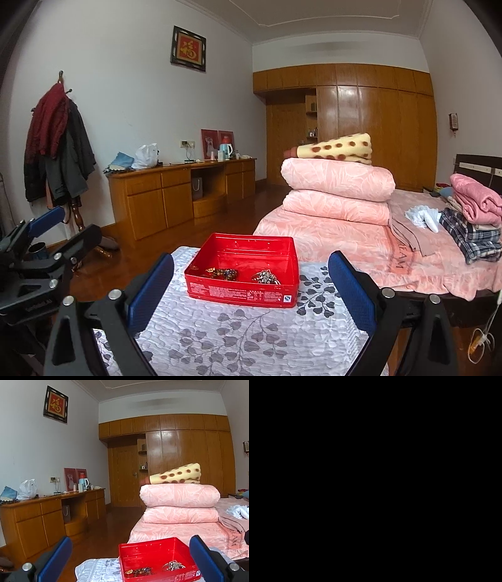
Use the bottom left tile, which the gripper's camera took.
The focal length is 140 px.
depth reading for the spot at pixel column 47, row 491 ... 2.1 meters
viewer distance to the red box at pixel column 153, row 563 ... 0.5 meters
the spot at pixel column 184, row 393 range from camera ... 3.3 meters
